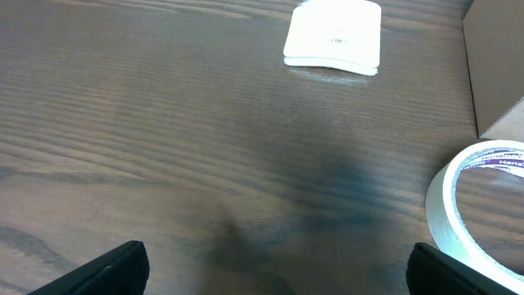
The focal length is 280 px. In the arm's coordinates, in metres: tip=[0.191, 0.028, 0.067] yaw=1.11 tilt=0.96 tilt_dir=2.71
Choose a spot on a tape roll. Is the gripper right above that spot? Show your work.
Tape roll: pixel (513, 157)
Spot straight below the gripper: (277, 281)
Gap right in the picture ≈ 0.150 m
Gap up in the picture ≈ 0.072 m
Picture right, in the arm's axes = (cos(yaw), sin(yaw)) = (cos(1.11), sin(1.11)) = (0.445, 0.896)
Picture up, in the arm's axes = (-sin(yaw), cos(yaw)) = (-0.896, 0.445)
Move = gap right × picture right + gap up × picture up = 0.150 × (0.445, 0.896) + 0.072 × (-0.896, 0.445) = (0.002, 0.166) m
New position = tip + move = (0.191, 0.028) + (0.002, 0.166) = (0.193, 0.194) m
Length of the move = √(0.002² + 0.166²) = 0.166 m
Lined up (within 0.02 m)? 0.166 ≥ 0.02, so no
